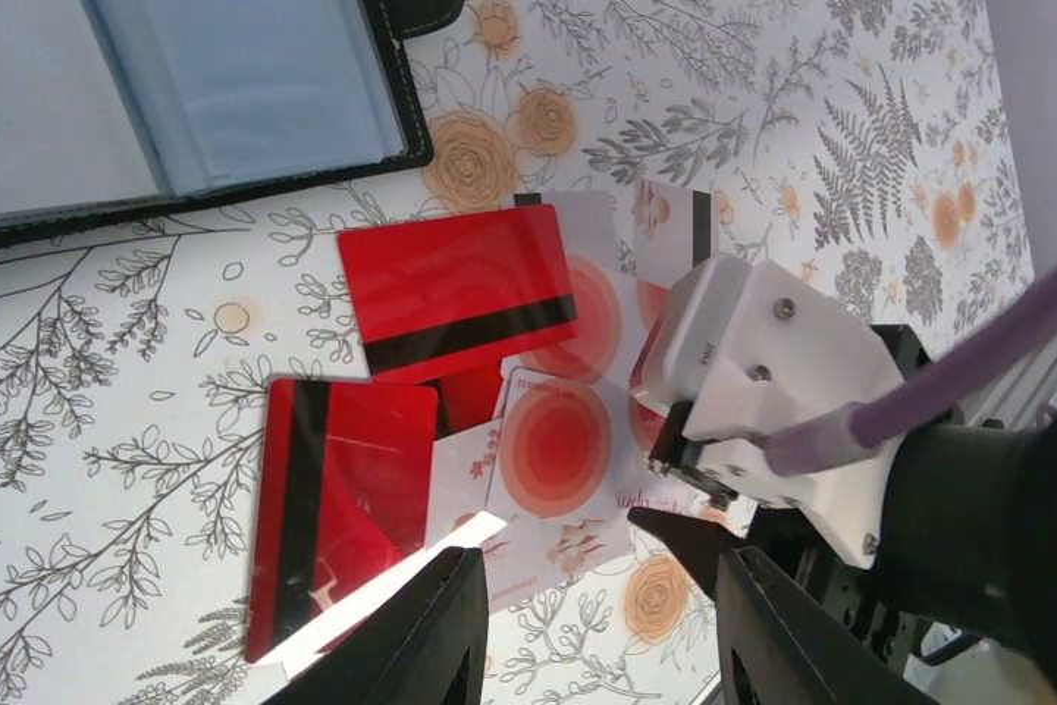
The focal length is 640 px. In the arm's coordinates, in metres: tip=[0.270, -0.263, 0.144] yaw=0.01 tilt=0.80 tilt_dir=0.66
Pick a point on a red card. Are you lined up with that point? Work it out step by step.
Red card: pixel (458, 279)
Where the gripper would land if lowered vertically: (337, 466)
Offset right in the image ≈ 0.043 m
Offset up in the image ≈ 0.063 m
Image right, in the arm's axes = (cos(yaw), sin(yaw)) = (cos(0.01), sin(0.01)) = (1.000, 0.010)
Image up, in the arm's axes = (-sin(yaw), cos(yaw)) = (-0.010, 1.000)
Move = offset right × image right + offset up × image up = 0.043 × (1.000, 0.010) + 0.063 × (-0.010, 1.000) = (0.042, 0.063) m
Target = tip + move = (0.270, -0.263) + (0.042, 0.063) = (0.312, -0.200) m
Length of the move = √(0.042² + 0.063²) = 0.076 m
Lined up (within 0.02 m)? 0.076 ≥ 0.02, so no
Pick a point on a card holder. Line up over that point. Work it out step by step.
Card holder: pixel (5, 231)
Where the gripper would land if lowered vertically: (337, 466)
Offset right in the image ≈ -0.078 m
Offset up in the image ≈ 0.066 m
Image right, in the arm's axes = (cos(yaw), sin(yaw)) = (cos(0.01), sin(0.01)) = (1.000, 0.010)
Image up, in the arm's axes = (-sin(yaw), cos(yaw)) = (-0.010, 1.000)
Move = offset right × image right + offset up × image up = -0.078 × (1.000, 0.010) + 0.066 × (-0.010, 1.000) = (-0.079, 0.065) m
Target = tip + move = (0.270, -0.263) + (-0.079, 0.065) = (0.191, -0.198) m
Length of the move = √((-0.079)² + 0.065²) = 0.102 m
Lined up before moving (within 0.02 m)? 0.102 ≥ 0.02, so no
